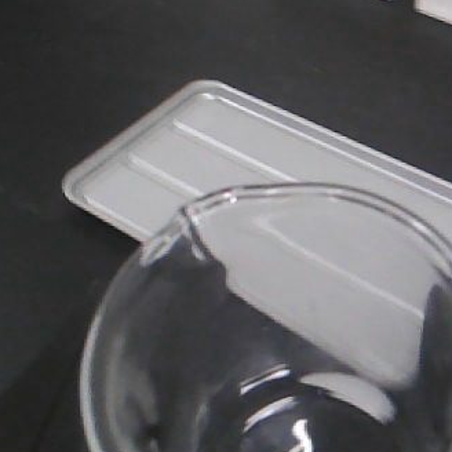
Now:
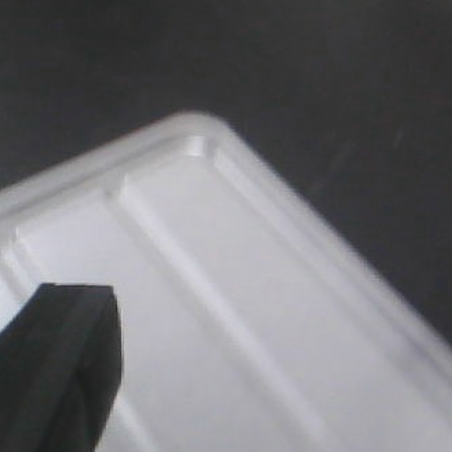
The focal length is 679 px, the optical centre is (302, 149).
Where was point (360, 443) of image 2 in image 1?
[342, 195]
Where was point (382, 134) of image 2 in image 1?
[307, 68]
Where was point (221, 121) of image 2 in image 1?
[215, 82]
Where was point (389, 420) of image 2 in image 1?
[353, 184]
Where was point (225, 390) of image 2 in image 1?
[271, 191]
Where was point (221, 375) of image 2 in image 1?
[266, 186]
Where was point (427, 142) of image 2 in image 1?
[334, 66]
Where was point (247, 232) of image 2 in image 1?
[253, 127]
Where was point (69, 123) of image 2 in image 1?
[128, 102]
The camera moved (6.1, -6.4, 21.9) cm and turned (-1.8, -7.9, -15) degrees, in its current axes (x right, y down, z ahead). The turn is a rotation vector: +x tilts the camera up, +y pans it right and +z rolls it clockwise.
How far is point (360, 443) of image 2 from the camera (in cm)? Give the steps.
In image 1: (342, 195)
Lens distortion: small
Without the rotation = (342, 195) rotated by (1.8, 7.9, 15) degrees = (425, 196)
Disparity in y = 196 - 443 = -247 px
Pixels from centre = 196 - 149 = 47 px
Depth = (focal length * move down - pixels from centre * move ahead) / disparity = (679 * (-6.4) - 47 * 21.9) / (-247) = (-4345.6 - 1029.3) / (-247) = -5374.9 / (-247) = 21.8 cm
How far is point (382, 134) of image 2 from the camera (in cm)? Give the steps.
In image 1: (307, 68)
Lens distortion: small
Without the rotation = (307, 68) rotated by (1.8, 7.9, 15) degrees = (425, 62)
Disparity in y = 62 - 134 = -72 px
Pixels from centre = 62 - 149 = -87 px
Depth = (focal length * move down - pixels from centre * move ahead) / disparity = (679 * (-6.4) - (-87) * 21.9) / (-72) = (-4345.6 - (-1905.3)) / (-72) = -2440.3 / (-72) = 33.9 cm
